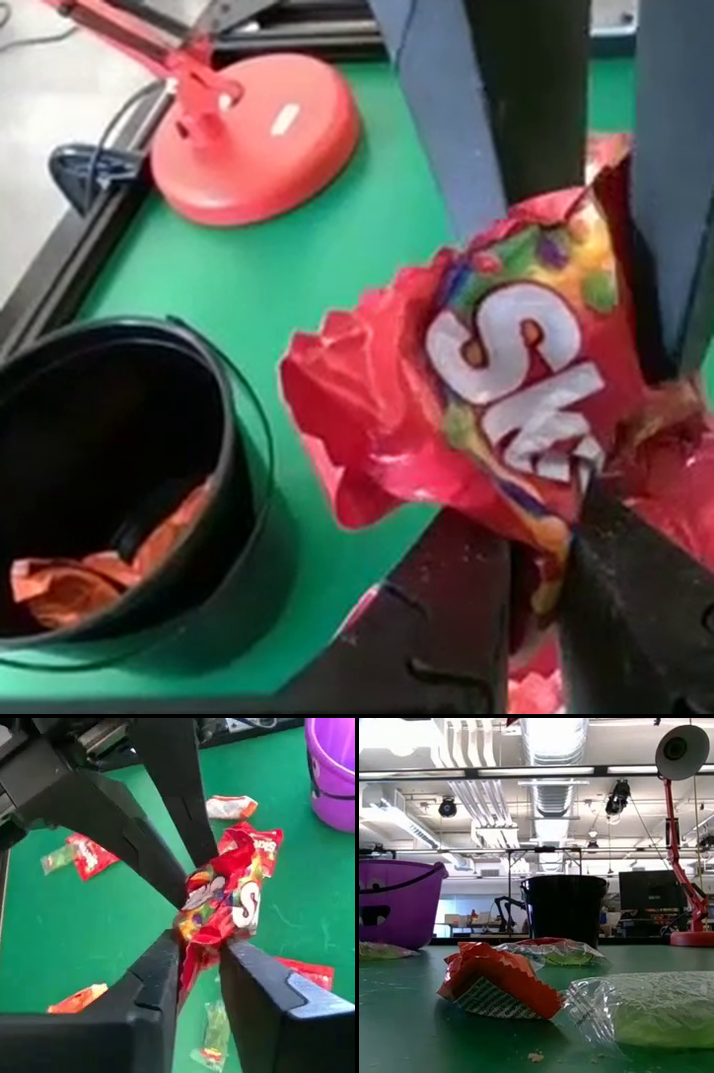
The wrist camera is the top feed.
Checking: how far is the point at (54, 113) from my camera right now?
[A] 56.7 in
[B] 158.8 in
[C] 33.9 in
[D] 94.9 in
[D] 94.9 in
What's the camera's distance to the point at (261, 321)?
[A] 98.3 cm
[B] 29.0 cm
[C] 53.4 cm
[C] 53.4 cm
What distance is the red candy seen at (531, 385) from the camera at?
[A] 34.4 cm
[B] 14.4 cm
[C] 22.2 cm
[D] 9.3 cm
[D] 9.3 cm
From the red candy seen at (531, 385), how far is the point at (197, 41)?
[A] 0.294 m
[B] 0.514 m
[B] 0.514 m
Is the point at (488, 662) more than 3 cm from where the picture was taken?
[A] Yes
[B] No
[A] Yes
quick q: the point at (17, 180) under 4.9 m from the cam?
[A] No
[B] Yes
[B] Yes
